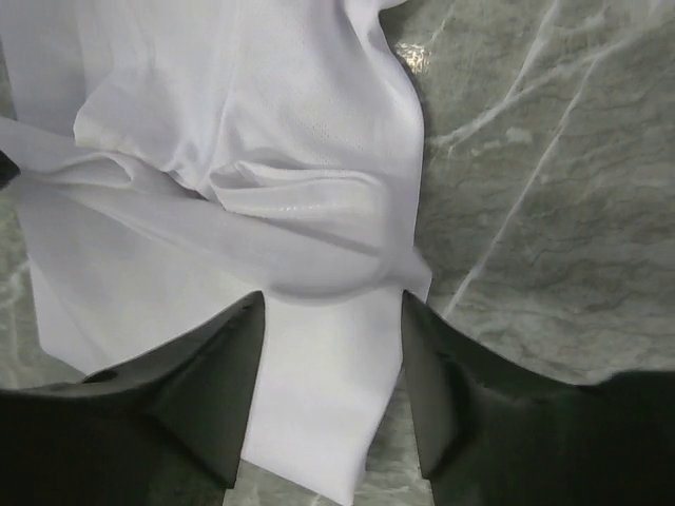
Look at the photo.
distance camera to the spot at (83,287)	0.23 meters
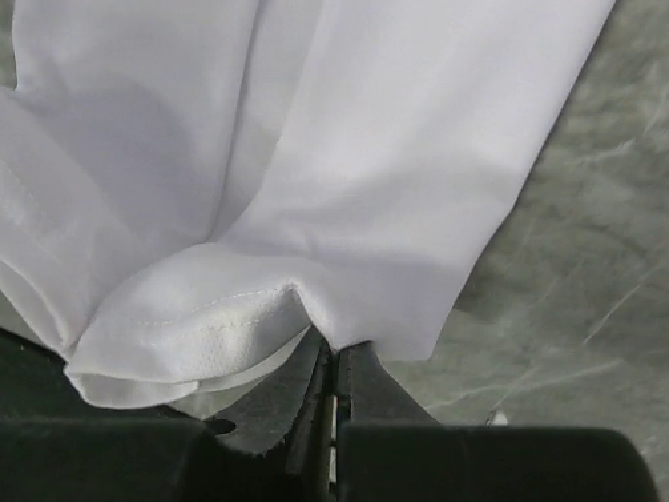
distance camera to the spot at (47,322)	0.17 meters
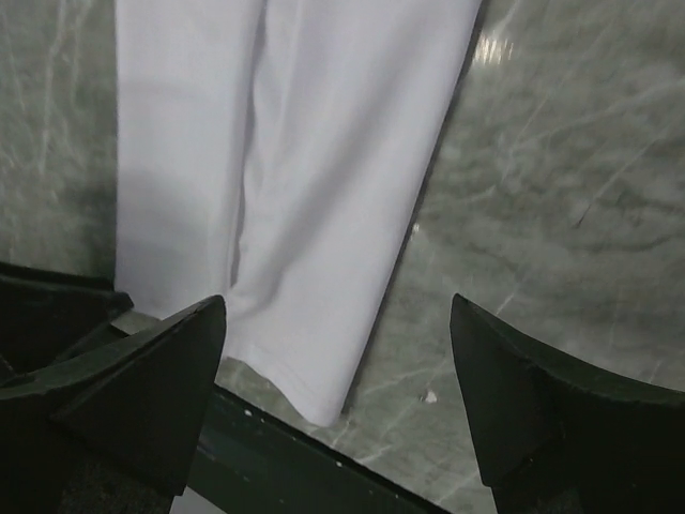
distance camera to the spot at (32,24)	0.32 meters
